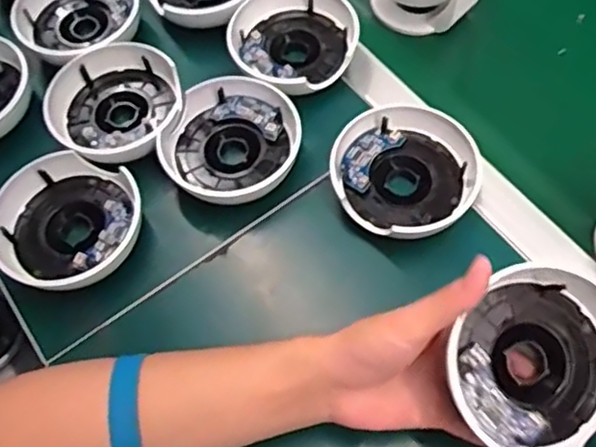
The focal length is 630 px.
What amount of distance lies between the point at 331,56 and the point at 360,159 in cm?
12.0

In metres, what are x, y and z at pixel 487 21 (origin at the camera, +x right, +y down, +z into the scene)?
(0.251, -0.267, 0.830)

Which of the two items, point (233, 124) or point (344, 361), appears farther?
point (233, 124)

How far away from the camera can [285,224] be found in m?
0.529

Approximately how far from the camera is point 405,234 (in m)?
0.485

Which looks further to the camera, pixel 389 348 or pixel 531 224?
pixel 531 224

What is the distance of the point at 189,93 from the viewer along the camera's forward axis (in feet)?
1.811

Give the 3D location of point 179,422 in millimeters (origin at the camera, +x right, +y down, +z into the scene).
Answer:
(-77, 129, 416)

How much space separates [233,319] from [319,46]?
0.268 meters

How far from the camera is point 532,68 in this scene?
0.836 metres

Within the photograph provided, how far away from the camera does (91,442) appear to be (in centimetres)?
40.5

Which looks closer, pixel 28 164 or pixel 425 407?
pixel 425 407

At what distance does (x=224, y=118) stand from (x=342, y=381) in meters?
0.264

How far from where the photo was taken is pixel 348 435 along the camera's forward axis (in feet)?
1.466

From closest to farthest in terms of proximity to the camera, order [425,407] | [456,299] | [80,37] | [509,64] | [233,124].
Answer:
[456,299] < [425,407] < [233,124] < [80,37] < [509,64]

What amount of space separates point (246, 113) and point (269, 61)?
6.2 centimetres

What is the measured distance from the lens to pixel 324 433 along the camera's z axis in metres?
0.446

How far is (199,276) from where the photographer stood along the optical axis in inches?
20.30

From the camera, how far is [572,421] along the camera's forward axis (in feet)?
1.300

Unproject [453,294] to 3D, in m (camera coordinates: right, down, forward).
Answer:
(0.090, 0.041, 0.366)

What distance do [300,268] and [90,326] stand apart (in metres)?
0.170

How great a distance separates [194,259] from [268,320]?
7.9cm

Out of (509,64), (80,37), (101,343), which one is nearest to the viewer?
(101,343)
